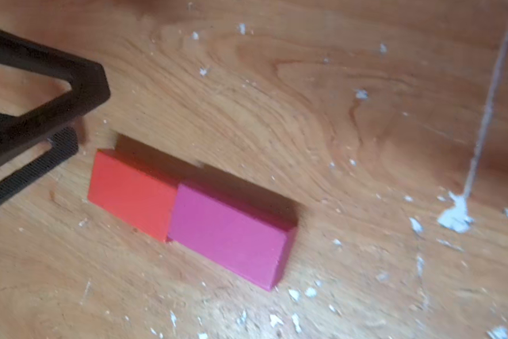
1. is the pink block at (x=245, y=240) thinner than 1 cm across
nope
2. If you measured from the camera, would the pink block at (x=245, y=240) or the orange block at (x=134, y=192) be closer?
the pink block
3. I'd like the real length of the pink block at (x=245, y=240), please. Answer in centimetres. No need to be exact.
6 cm
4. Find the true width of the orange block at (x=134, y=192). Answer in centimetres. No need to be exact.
3 cm
